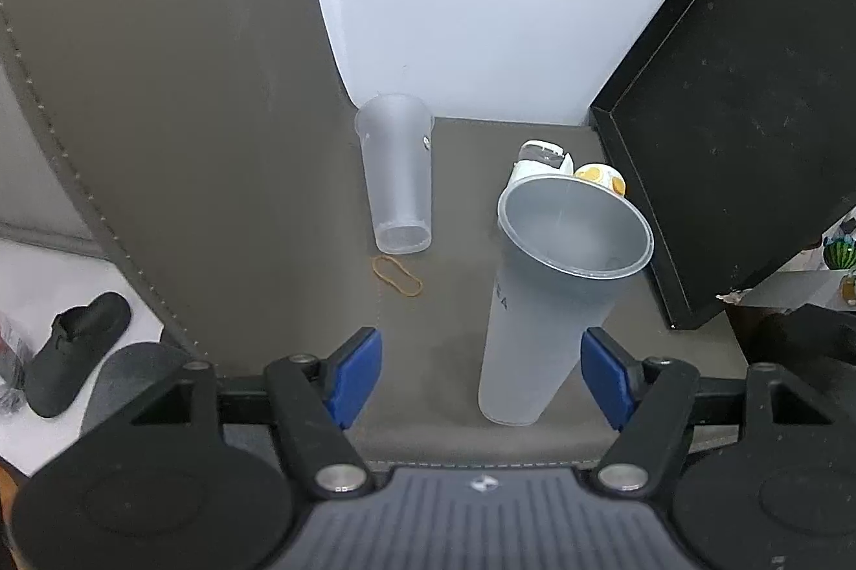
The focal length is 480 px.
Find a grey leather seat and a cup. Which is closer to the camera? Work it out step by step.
Grey leather seat: pixel (162, 116), depth ≈ 17.5 cm
Cup: pixel (392, 124), depth ≈ 46.5 cm
Comparison: 17.5 < 46.5
Closer to the camera: grey leather seat
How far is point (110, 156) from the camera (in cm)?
13.7
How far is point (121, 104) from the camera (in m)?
0.144
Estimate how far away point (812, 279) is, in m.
0.392
